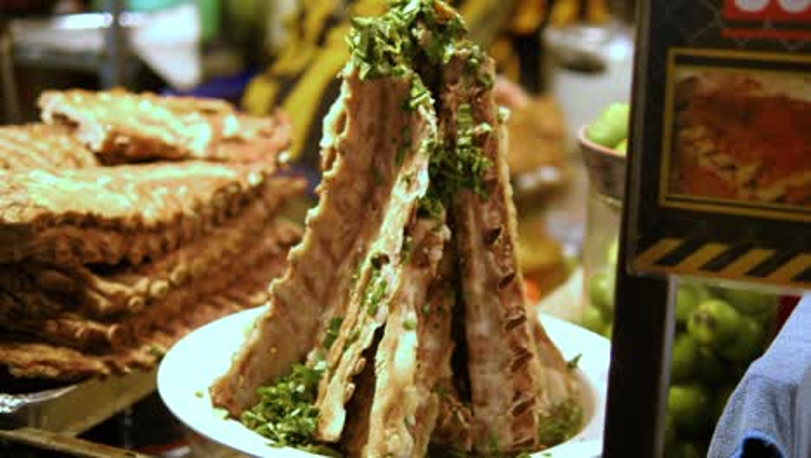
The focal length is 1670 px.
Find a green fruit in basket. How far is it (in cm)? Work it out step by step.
Location: (714, 321)
Edges: (688, 330), (739, 314)
Span in the image = √((739 - 688)² + (330 - 314)²) = 53 px
Actual span ≈ 6.0 cm
Distance from the camera = focal length × actual span / span in the image = 1670 × 6.0 / 53 = 189.1 cm
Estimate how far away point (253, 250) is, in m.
2.282
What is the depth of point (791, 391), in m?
1.488
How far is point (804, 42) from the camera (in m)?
1.333
